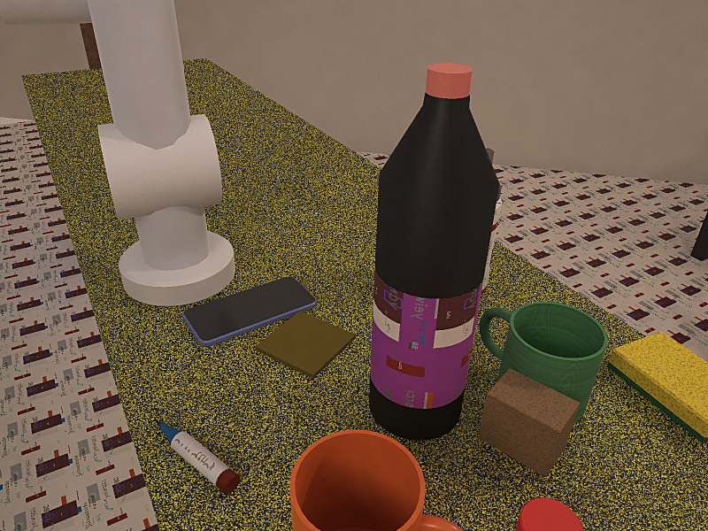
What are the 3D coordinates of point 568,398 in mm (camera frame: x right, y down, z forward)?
(180, 112, 467)

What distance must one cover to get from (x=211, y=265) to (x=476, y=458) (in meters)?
0.376

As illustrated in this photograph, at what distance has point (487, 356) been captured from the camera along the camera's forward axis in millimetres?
594

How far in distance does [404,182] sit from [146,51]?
0.322m

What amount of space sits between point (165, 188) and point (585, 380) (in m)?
0.457

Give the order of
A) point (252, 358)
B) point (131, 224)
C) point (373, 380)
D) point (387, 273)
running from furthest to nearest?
point (131, 224) > point (252, 358) > point (373, 380) > point (387, 273)

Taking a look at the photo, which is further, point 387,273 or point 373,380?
point 373,380

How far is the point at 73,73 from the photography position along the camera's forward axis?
160.3cm

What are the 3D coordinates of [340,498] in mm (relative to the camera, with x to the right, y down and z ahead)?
(-10, 167, 400)

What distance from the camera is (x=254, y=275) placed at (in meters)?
0.719

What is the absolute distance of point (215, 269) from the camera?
0.667m

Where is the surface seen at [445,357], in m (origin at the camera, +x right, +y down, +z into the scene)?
(0.074, 0.074, 0.448)

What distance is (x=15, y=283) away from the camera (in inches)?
91.70

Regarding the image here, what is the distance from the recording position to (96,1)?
519mm

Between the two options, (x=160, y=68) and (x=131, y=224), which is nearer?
(x=160, y=68)

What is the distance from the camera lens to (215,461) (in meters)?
0.454

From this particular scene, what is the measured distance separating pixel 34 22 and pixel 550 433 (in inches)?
24.27

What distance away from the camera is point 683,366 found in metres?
0.549

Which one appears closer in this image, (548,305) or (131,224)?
(548,305)

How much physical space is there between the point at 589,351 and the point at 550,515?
0.712ft

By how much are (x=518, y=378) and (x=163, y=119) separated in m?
0.431

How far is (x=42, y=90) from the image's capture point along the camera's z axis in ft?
4.724

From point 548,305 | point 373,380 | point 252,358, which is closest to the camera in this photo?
point 373,380
